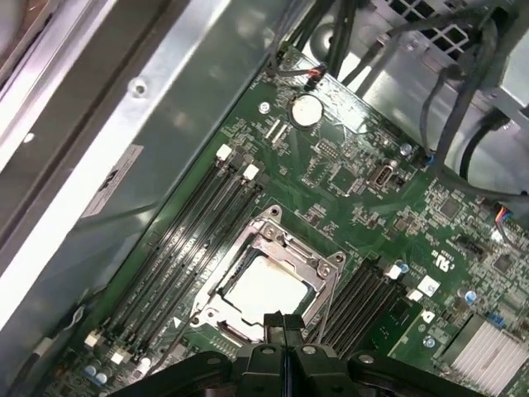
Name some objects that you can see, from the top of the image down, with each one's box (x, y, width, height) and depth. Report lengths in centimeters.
- black cable: [329, 0, 29, 77]; 22.3 cm
- black cable: [288, 0, 48, 51]; 23.2 cm
- black cable: [269, 0, 42, 77]; 20.7 cm
- black cable: [326, 0, 21, 76]; 22.5 cm
- black cable: [342, 9, 142, 76]; 18.5 cm
- black cable: [419, 65, 43, 92]; 23.6 cm
- green motherboard: [41, 73, 488, 324]; 22.9 cm
- black cable: [460, 108, 50, 73]; 23.4 cm
- black memory slot: [113, 172, 121, 162]; 22.7 cm
- black cable: [496, 220, 33, 35]; 23.5 cm
- silver heat sink: [443, 316, 86, 80]; 23.5 cm
- black cable: [6, 352, 35, 45]; 17.7 cm

